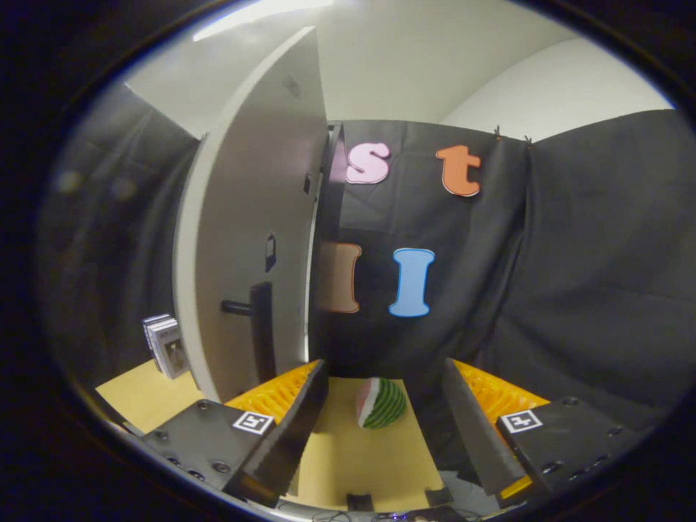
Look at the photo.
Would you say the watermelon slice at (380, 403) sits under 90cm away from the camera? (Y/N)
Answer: Y
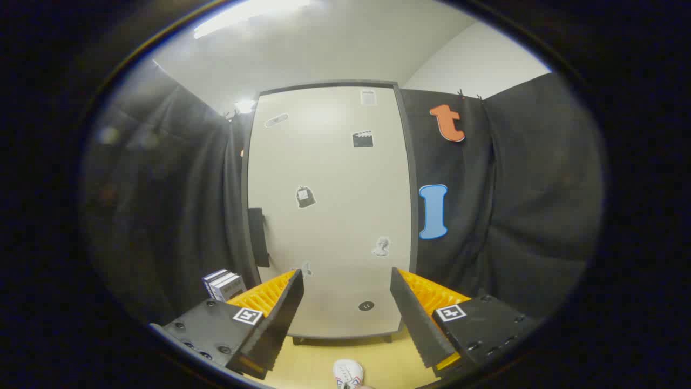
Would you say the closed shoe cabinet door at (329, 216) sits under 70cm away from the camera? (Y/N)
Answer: Y
